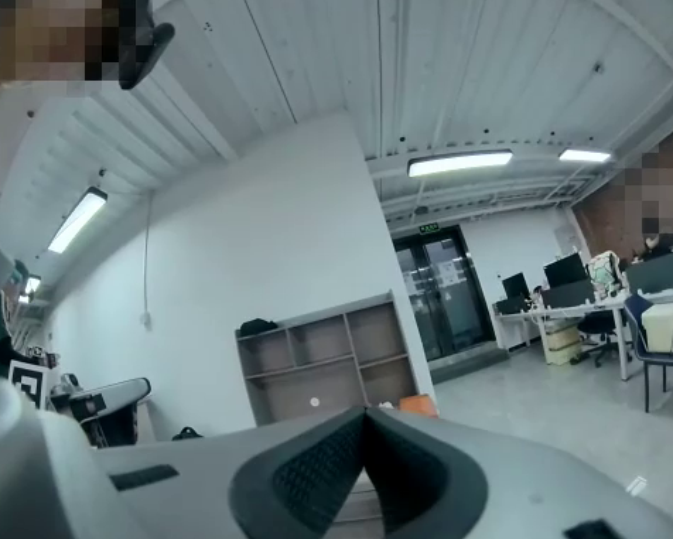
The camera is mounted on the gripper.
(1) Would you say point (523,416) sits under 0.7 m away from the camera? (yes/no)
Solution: no
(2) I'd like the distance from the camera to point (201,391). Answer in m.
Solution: The depth is 1.171 m.
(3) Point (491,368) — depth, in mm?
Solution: It's about 2561 mm away.
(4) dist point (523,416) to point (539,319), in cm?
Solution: It's about 150.5 cm.
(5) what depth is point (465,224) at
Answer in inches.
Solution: I'd estimate 145.2 in.
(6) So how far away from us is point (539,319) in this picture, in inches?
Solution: 78.5 in or so.
